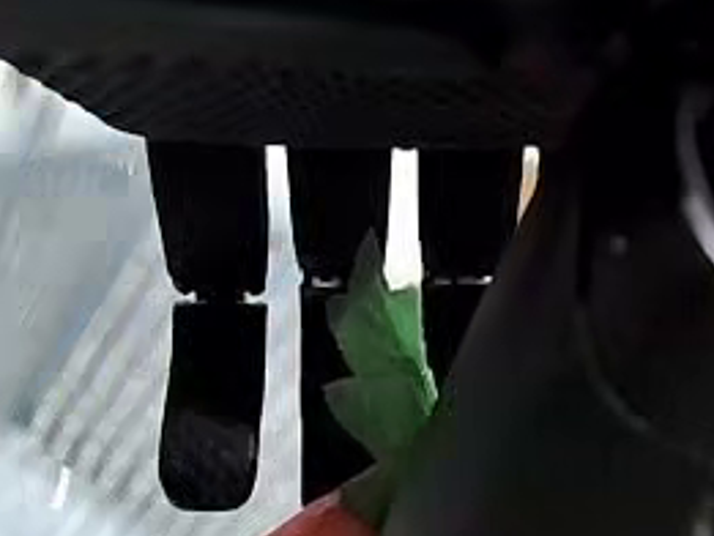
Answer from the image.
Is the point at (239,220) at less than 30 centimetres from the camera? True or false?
True
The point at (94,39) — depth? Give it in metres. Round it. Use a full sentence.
From where the picture was taken, the point at (94,39) is about 0.06 metres away.
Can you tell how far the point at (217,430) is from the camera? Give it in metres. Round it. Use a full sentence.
Looking through the camera, the point at (217,430) is about 0.15 metres away.
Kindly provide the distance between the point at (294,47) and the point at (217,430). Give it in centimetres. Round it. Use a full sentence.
The direct distance between the point at (294,47) and the point at (217,430) works out to 10 centimetres.
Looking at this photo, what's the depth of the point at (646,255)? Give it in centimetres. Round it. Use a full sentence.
The camera sees the point at (646,255) at a depth of 5 centimetres.
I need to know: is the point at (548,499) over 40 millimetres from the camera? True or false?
True
